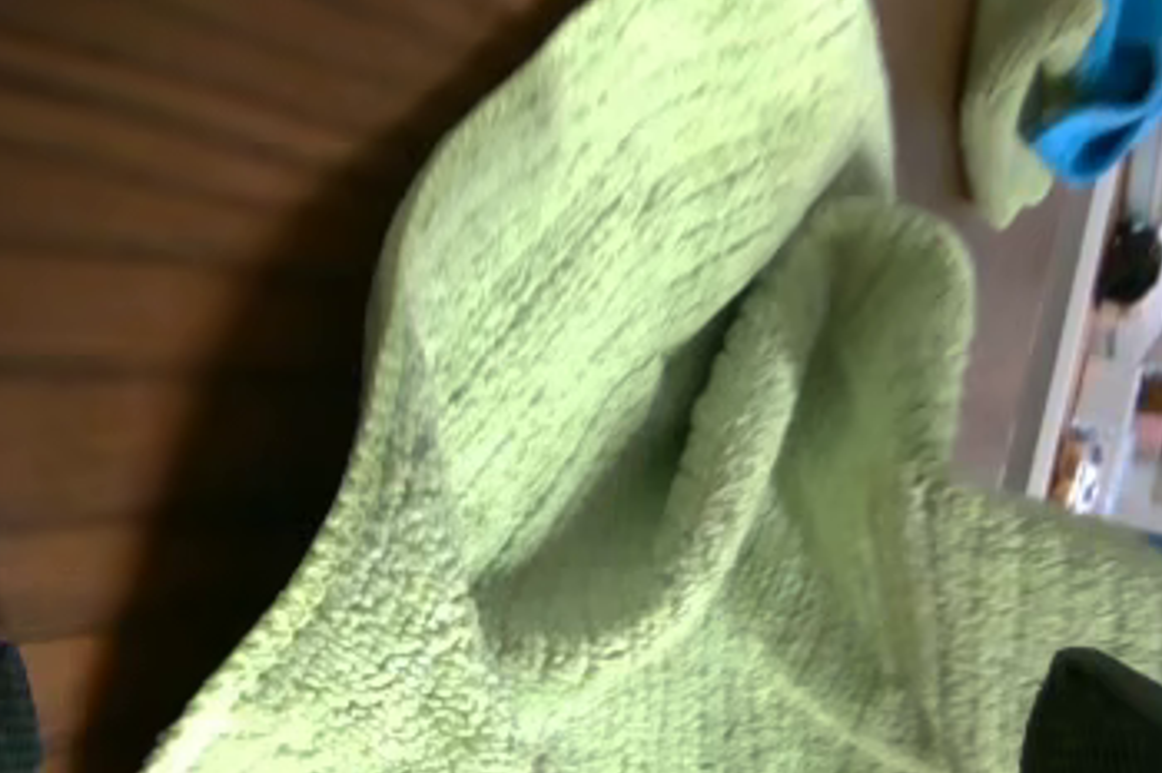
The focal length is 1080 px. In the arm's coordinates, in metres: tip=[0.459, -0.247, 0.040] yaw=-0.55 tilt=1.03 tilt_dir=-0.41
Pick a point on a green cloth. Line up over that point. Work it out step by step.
Green cloth: at (735, 678)
Where the gripper would land: (139, 545)
Offset right in the image ≈ 0.117 m
Offset up in the image ≈ -0.082 m
Image right, in the arm's axes = (cos(yaw), sin(yaw)) = (cos(-0.55), sin(-0.55)) = (0.853, -0.523)
Image up, in the arm's axes = (-sin(yaw), cos(yaw)) = (0.523, 0.853)
Move = offset right × image right + offset up × image up = 0.117 × (0.853, -0.523) + (-0.082) × (0.523, 0.853) = (0.057, -0.131) m
Target = tip + move = (0.459, -0.247) + (0.057, -0.131) = (0.516, -0.378) m
Distance to move = √(0.057² + (-0.131)²) = 0.143 m
Already lined up (within 0.02 m)? 0.143 ≥ 0.02, so no
